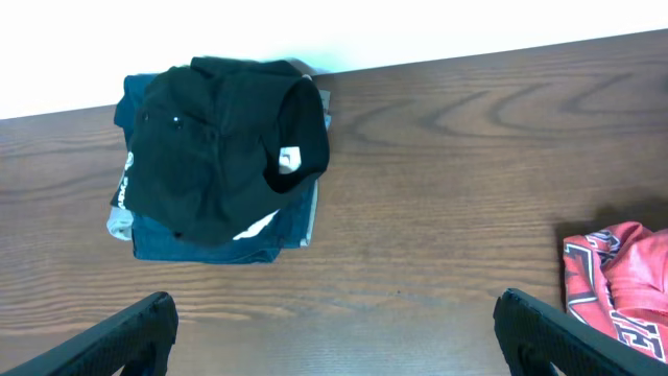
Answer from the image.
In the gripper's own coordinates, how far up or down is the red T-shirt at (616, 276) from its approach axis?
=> Move 18.2cm down.
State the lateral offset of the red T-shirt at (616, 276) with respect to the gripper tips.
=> Should be 31.5cm to the right.
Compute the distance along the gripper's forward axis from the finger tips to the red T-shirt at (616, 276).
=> Estimated 22.5cm.
